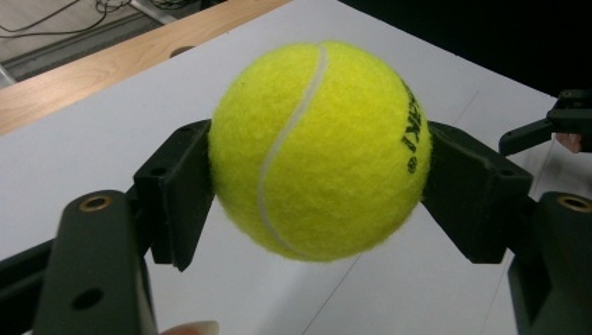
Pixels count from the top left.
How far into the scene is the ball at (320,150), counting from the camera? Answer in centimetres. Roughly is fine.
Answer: ~8 centimetres
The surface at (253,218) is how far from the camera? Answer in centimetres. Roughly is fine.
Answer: ~9 centimetres
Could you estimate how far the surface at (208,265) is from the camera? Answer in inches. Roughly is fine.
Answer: ~8 inches
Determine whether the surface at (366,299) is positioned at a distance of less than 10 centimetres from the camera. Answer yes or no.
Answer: no
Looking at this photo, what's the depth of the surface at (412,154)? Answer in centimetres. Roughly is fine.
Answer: ~8 centimetres
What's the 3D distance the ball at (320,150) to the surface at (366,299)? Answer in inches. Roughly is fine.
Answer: ~7 inches
